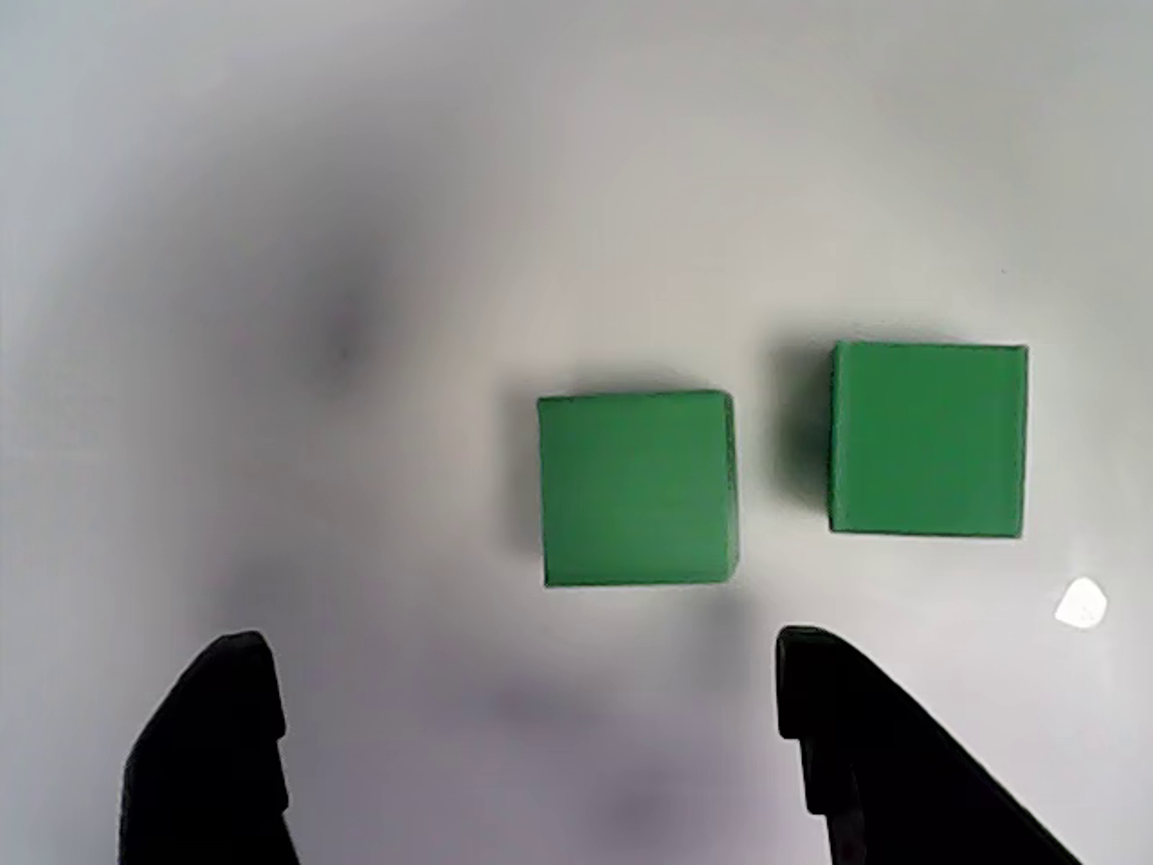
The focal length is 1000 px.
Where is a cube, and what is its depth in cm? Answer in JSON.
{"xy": [638, 467], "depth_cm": 10.4}
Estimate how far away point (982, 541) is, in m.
0.120
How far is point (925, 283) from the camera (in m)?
0.121
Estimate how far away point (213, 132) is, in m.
0.133
